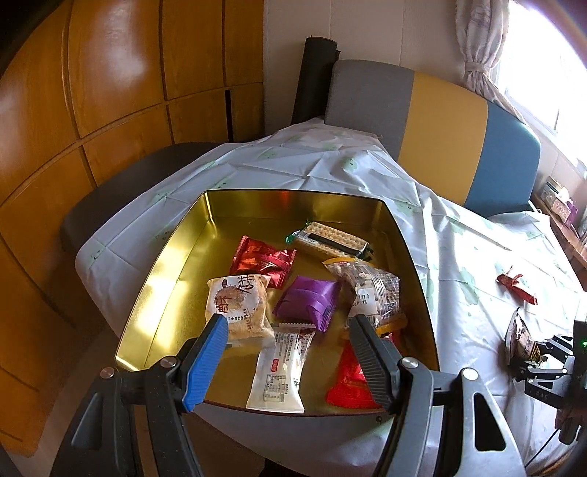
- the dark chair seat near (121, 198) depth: 42.5 centimeters.
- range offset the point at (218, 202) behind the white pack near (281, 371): 15.8 centimeters.
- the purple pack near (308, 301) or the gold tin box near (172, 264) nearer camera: The purple pack.
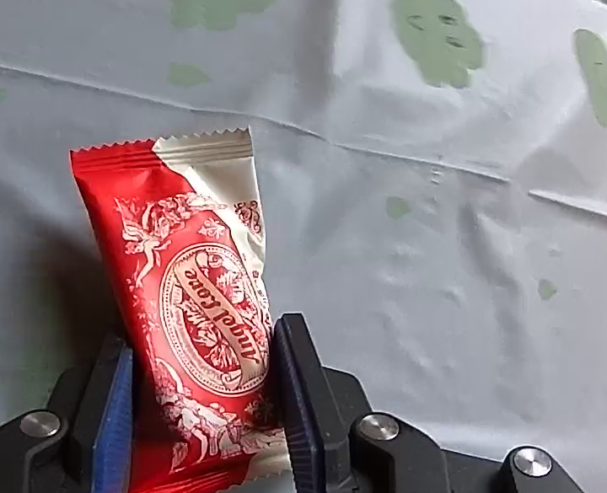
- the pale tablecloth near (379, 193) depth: 16.3 centimeters.
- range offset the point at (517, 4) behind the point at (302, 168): 7.1 centimeters.
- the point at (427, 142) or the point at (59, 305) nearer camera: The point at (59, 305).
